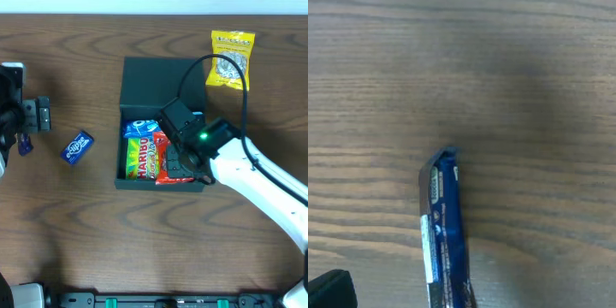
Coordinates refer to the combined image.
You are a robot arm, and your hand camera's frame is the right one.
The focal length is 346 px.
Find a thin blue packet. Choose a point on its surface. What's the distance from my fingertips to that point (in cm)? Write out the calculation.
Where the fingertips would meet: pixel (505, 290), depth ≈ 9.5 cm
Thin blue packet: pixel (445, 253), depth ≈ 21.1 cm
Ahead = object depth - fingertip depth = 21.1 - 9.5 = 11.6 cm
Right of the fingertips ≈ -3.8 cm
Down from the fingertips ≈ 1.8 cm
Total distance = √(ahead² + right² + down²) = √(11.6² + (-3.8)² + 1.8²) = 12.3 cm
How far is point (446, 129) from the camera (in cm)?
26.2
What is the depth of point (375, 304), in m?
0.231
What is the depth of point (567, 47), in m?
0.277
